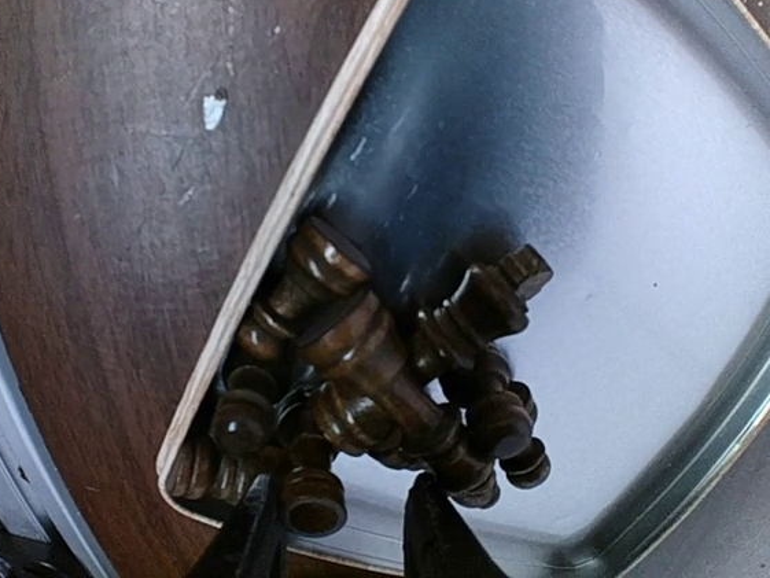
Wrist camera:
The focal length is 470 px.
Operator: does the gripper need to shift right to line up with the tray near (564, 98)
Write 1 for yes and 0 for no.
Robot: 1
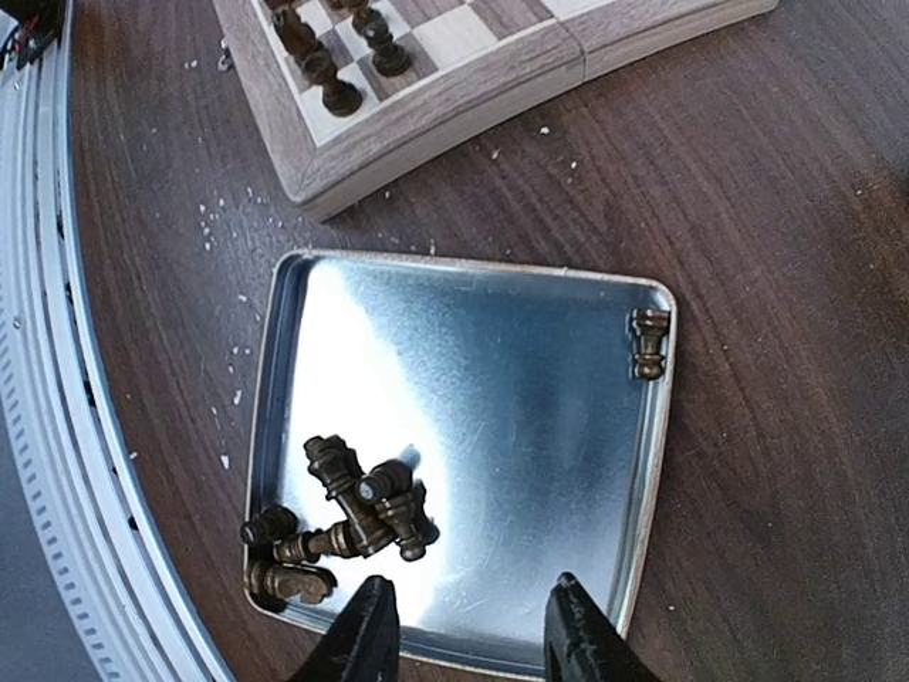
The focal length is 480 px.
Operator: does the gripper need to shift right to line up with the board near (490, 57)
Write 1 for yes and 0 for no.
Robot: 1
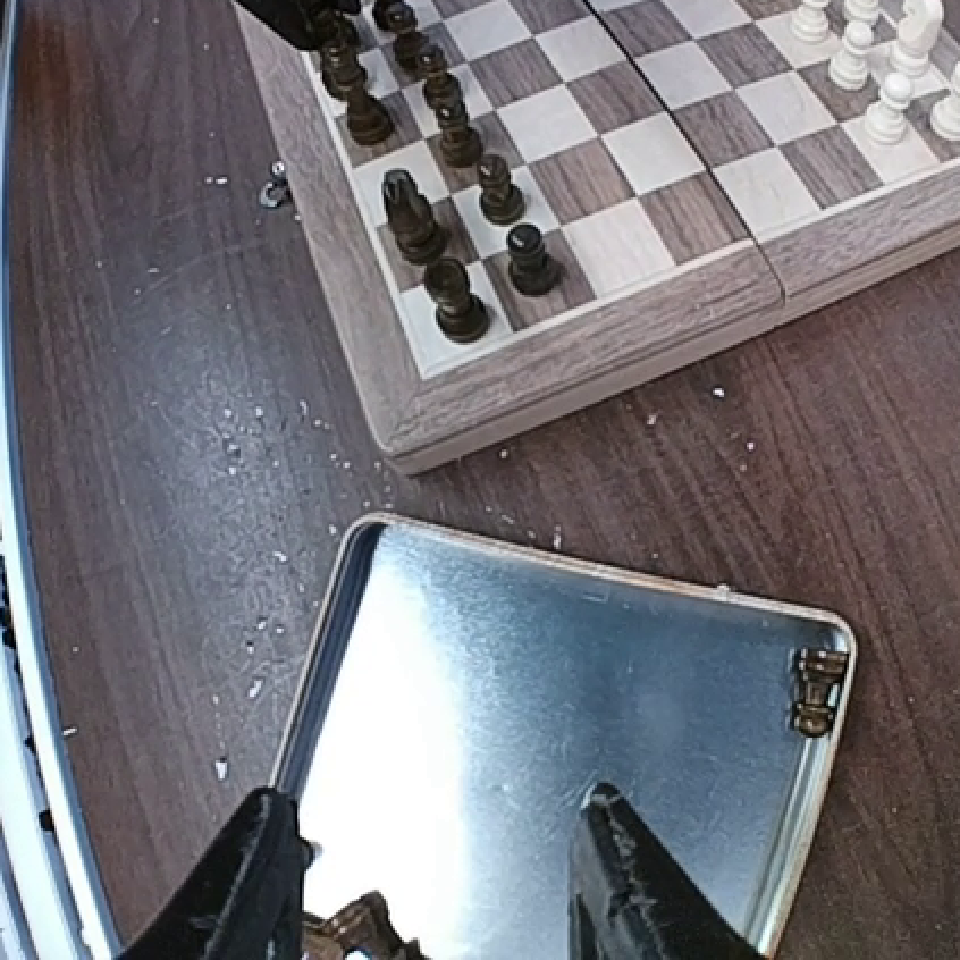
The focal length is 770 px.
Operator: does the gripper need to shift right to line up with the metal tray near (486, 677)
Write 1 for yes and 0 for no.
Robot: 1
